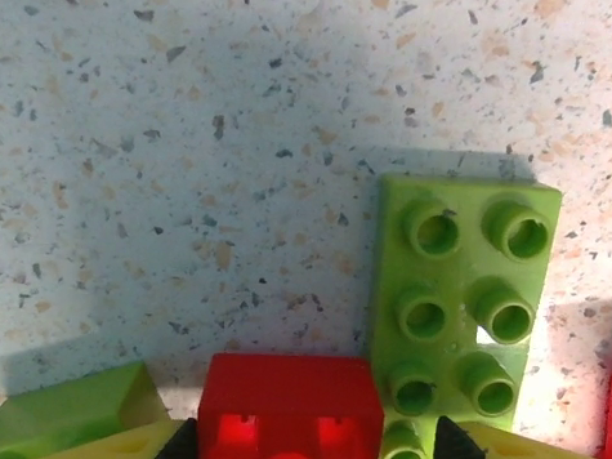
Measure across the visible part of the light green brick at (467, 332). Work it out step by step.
Actual span ≈ 3.1 cm
Edges: (369, 324), (530, 338)
Span in pixels = sqrt((530 - 369)^2 + (338 - 324)^2) = 162 px
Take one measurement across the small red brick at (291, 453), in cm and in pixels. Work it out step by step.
Actual span ≈ 3.1 cm
Edges: (198, 452), (377, 454)
Span in pixels = sqrt((377 - 198)^2 + (454 - 452)^2) = 179 px
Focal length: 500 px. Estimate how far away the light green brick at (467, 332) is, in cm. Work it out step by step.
Depth = focal length * actual span / span in pixels = 500 * 3.1 / 162 = 9.6 cm
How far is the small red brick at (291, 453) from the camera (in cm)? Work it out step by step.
Depth = focal length * actual span / span in pixels = 500 * 3.1 / 179 = 8.7 cm
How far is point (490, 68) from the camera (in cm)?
9.1
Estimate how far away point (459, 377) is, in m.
0.100
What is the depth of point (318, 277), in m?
0.102
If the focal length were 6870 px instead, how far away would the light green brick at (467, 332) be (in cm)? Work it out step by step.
Depth = focal length * actual span / span in pixels = 6870 * 3.1 / 162 = 131.5 cm
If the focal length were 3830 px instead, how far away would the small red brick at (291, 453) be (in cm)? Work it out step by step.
Depth = focal length * actual span / span in pixels = 3830 * 3.1 / 179 = 66.3 cm
